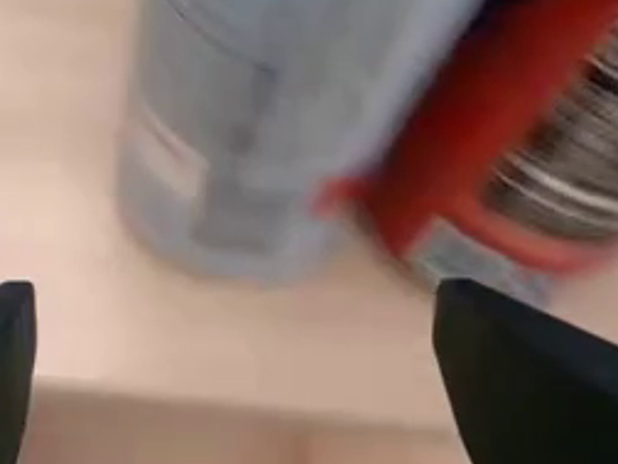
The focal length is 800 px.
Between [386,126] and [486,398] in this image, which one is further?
[386,126]

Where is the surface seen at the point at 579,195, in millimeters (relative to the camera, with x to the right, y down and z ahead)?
(49, -7, 157)

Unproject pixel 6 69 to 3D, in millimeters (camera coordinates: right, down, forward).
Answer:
(-80, -43, 199)

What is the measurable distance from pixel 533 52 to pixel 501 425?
0.07 meters

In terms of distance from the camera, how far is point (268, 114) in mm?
134

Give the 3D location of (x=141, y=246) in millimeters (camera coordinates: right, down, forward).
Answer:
(-40, 4, 186)

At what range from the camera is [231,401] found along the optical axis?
0.17m

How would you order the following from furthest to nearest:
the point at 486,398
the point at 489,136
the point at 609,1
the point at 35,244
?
the point at 35,244, the point at 489,136, the point at 609,1, the point at 486,398

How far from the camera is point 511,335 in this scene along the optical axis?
0.302 ft

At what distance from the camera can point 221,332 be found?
0.18m

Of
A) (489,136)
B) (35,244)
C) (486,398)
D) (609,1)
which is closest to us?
(486,398)

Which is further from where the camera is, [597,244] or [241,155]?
[597,244]

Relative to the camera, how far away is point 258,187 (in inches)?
5.93

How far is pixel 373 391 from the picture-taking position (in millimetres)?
185

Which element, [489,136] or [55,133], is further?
[55,133]

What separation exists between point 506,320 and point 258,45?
56 mm

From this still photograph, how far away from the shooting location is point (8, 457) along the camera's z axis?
90mm

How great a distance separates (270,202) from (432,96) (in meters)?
0.04

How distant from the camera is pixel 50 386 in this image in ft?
0.54

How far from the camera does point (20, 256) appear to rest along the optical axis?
17.5cm

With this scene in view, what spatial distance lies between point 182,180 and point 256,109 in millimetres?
29

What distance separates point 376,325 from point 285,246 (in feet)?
0.11

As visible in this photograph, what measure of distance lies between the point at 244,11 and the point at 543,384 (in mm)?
66
